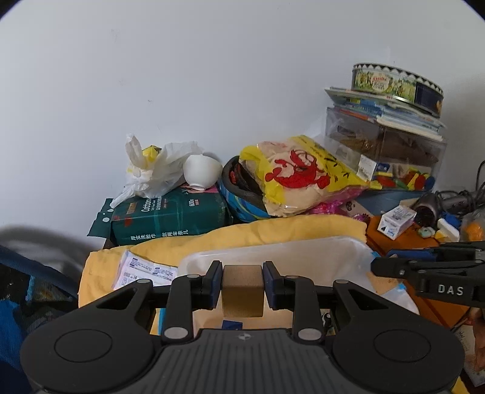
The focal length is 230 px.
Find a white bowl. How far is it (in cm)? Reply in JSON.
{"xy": [202, 174], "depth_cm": 52.6}
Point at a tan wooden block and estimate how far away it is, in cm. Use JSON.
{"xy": [242, 289], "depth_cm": 12.4}
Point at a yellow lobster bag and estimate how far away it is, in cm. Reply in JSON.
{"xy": [303, 176], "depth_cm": 44.2}
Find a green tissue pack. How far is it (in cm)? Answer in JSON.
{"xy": [170, 215], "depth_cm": 47.2}
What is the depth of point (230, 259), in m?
0.299
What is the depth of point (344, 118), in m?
0.528
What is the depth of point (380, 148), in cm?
42.1
